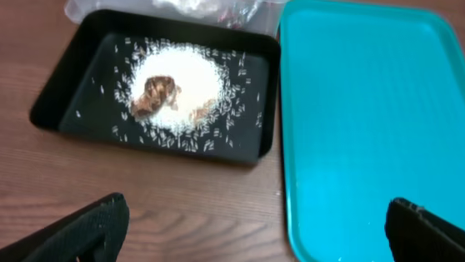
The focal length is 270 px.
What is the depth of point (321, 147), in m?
0.353
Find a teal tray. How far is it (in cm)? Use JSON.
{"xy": [389, 133], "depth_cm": 37.4}
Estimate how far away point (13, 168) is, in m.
0.301
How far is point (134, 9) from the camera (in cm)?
39.7
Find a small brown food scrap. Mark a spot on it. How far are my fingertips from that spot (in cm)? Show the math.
Where the fingertips would meet: pixel (256, 208), depth ~ 9.5 cm
Small brown food scrap: pixel (160, 87), depth ~ 33.7 cm
Forward = object depth - fingertip depth = 33.7 - 9.5 = 24.2 cm
Right of the fingertips ~ -12.2 cm
Down from the fingertips ~ -6.5 cm
Distance = sqrt(forward**2 + right**2 + down**2) = sqrt(24.2**2 + (-12.2)**2 + (-6.5)**2) = 27.9 cm
